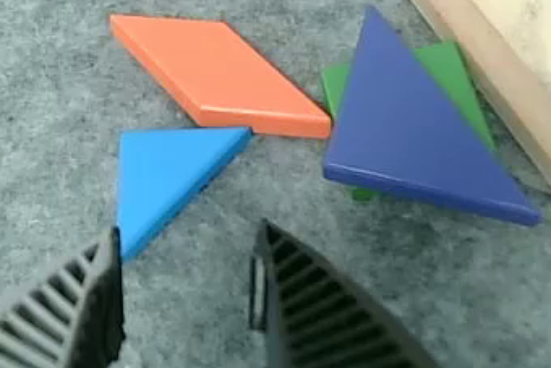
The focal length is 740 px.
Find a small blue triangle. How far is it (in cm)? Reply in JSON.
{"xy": [166, 179], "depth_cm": 17.8}
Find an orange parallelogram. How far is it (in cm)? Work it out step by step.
Pixel: (217, 73)
Opposite edges: (186, 113), (248, 43)
Size in the image = √((248 - 186)² + (113 - 43)²) = 94 px
True size ≈ 2.5 cm
Depth = focal length · true size / size in the image = 740 · 2.5 / 94 = 19.7 cm
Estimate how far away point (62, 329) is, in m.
0.100
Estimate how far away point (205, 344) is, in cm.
16.2
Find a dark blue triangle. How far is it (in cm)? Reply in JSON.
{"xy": [412, 135], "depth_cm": 16.3}
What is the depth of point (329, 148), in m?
0.164
